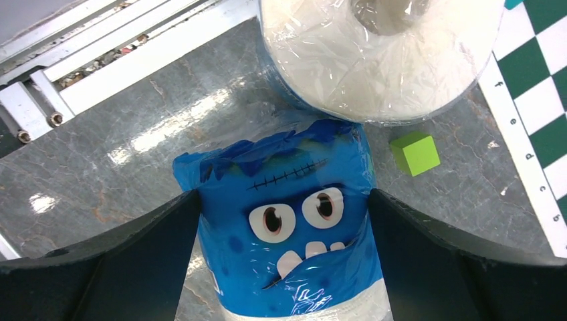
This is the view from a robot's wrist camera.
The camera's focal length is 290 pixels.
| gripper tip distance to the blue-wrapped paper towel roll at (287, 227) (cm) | 2.0 |
